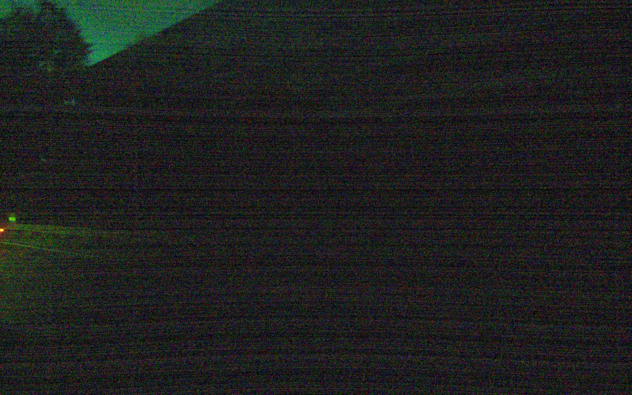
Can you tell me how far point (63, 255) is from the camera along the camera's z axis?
9917 mm

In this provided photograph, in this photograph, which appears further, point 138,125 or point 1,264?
point 138,125

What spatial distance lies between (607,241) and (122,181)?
41299 millimetres

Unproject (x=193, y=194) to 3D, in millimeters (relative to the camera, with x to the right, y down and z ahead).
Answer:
(-6738, -472, 17698)

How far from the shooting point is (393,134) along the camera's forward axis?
2002 centimetres

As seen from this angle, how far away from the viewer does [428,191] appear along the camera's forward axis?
35.1 feet

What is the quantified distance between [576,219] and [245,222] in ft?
33.8

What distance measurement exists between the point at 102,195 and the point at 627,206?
2600 cm

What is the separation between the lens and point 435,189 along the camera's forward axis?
10.6 m

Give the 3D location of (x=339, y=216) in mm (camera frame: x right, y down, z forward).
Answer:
(774, 397, 10719)

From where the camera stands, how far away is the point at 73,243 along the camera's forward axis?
491 inches

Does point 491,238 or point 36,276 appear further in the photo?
point 491,238

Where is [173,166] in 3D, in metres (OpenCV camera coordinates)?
(-14.41, -3.62, 32.51)

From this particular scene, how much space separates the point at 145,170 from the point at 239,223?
30.3m

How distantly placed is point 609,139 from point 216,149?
24632mm

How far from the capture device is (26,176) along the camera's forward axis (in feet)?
83.1

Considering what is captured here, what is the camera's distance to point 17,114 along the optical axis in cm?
1978

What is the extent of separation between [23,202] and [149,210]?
16.9 metres

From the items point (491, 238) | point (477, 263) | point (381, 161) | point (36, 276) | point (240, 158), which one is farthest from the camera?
point (240, 158)

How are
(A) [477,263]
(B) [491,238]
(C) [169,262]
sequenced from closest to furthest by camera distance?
1. (A) [477,263]
2. (B) [491,238]
3. (C) [169,262]

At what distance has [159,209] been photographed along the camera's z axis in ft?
53.8

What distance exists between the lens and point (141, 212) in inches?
697
